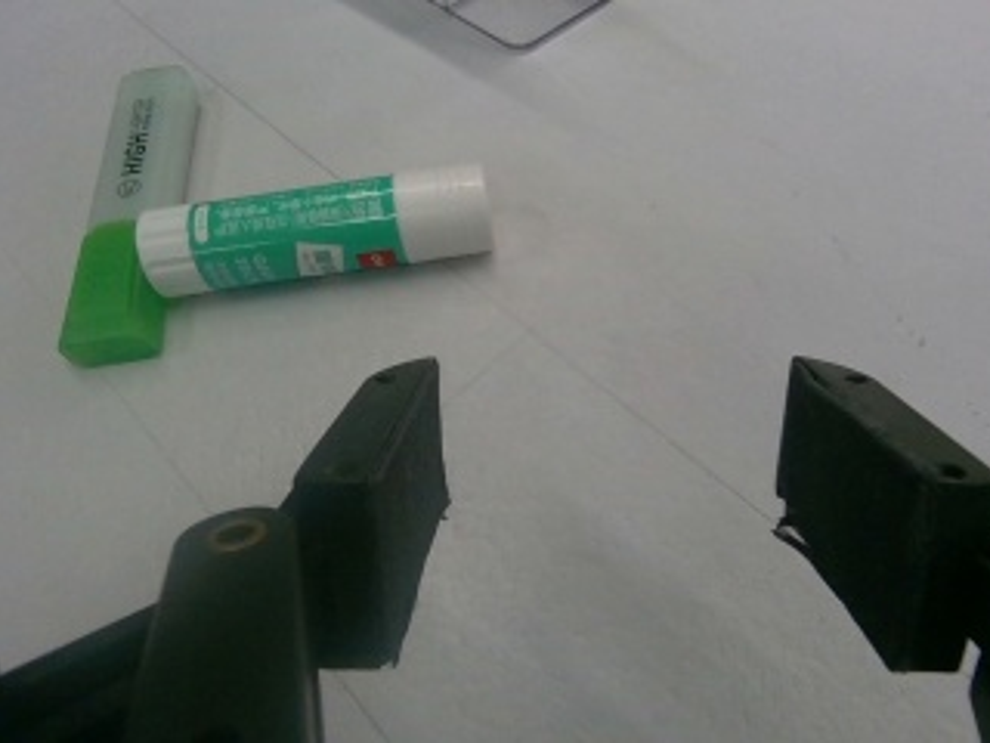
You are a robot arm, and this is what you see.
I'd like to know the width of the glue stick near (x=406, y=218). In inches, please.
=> Width-wise, the glue stick near (x=406, y=218) comes in at 0.9 in.
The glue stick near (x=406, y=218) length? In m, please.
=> At its longest, the glue stick near (x=406, y=218) measures roughly 0.094 m.
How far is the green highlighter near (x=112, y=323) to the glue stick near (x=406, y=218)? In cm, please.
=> The green highlighter near (x=112, y=323) and the glue stick near (x=406, y=218) sit about 8.3 cm from each other.
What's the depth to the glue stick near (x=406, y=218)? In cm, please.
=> Along the camera's viewing axis, the glue stick near (x=406, y=218) is 18.4 cm out.
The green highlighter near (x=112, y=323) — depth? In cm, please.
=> Relative to the camera, the green highlighter near (x=112, y=323) sits at a depth of 17.9 cm.
